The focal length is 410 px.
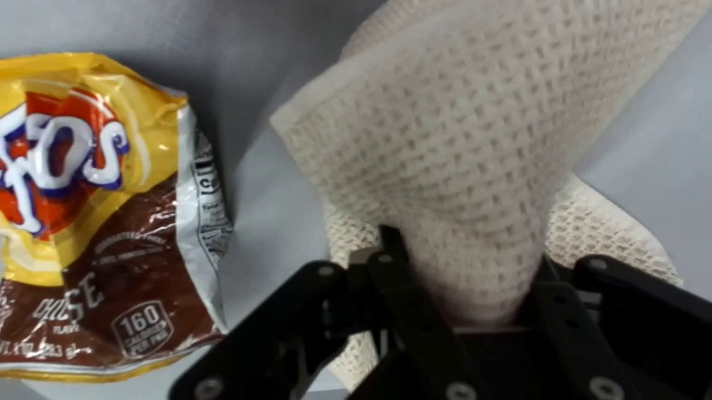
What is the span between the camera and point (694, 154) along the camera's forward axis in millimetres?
158

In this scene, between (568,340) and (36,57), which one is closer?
(568,340)

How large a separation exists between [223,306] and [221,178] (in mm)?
68

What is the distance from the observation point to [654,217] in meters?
0.17

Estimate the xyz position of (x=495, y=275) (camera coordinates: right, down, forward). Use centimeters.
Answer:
(3.7, 2.2, 11.2)

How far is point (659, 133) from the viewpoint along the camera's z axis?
155mm

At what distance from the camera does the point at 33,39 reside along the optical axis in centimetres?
15.8

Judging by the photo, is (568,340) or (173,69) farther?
(173,69)

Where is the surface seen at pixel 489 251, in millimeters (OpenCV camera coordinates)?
(36, 16, 114)

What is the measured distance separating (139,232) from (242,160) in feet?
0.16

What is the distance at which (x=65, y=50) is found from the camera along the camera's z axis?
159mm

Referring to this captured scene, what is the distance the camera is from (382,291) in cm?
10.3

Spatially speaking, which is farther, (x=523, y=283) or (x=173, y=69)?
(x=173, y=69)

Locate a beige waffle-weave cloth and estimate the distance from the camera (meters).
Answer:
[472,123], 0.107 meters

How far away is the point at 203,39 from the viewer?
0.504 feet

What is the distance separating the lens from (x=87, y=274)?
0.14 meters

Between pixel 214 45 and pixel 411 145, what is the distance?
92mm

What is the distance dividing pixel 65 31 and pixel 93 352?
0.13 metres
